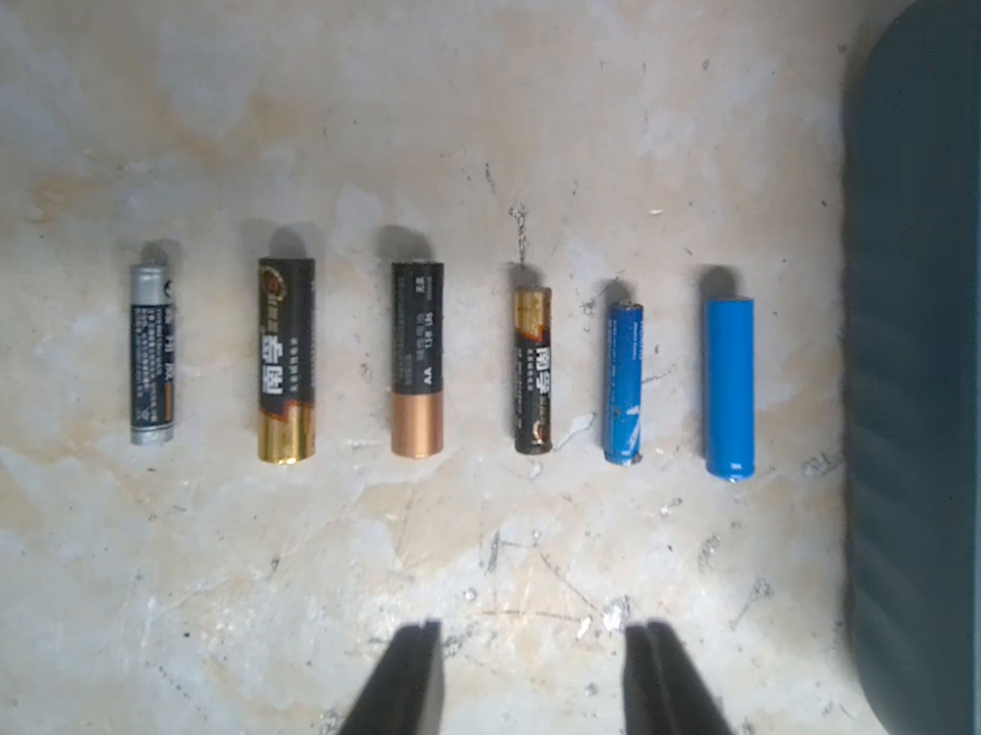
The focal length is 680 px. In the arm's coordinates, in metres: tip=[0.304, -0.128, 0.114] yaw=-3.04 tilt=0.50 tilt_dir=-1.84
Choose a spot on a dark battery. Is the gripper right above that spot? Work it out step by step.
Dark battery: pixel (286, 276)
Going straight down, the gripper lands at: (484, 455)
Offset right in the image ≈ -0.051 m
Offset up in the image ≈ 0.048 m
Image right, in the arm's axes = (cos(yaw), sin(yaw)) = (cos(-3.04), sin(-3.04)) = (-0.995, -0.101)
Image up, in the arm's axes = (-sin(yaw), cos(yaw)) = (0.101, -0.995)
Move = offset right × image right + offset up × image up = -0.051 × (-0.995, -0.101) + 0.048 × (0.101, -0.995) = (0.056, -0.043) m
Goal = tip + move = (0.304, -0.128) + (0.056, -0.043) = (0.360, -0.171) m
Distance to move = √(0.056² + (-0.043)²) = 0.071 m
Lined up (within 0.02 m)? 0.071 ≥ 0.02, so no
